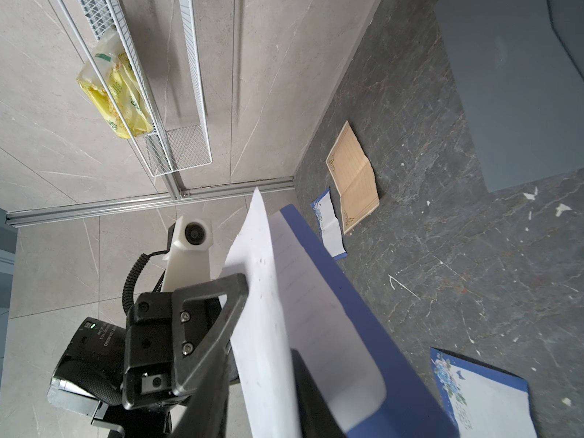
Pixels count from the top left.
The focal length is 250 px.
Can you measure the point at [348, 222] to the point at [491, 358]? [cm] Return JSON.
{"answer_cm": 28.6}

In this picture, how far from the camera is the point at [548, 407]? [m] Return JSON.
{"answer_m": 0.278}

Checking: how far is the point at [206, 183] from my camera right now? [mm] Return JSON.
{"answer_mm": 819}

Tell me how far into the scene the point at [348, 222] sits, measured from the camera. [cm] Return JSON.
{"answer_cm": 54.0}

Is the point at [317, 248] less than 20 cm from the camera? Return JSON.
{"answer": true}

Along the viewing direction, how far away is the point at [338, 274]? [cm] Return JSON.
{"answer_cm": 11.5}

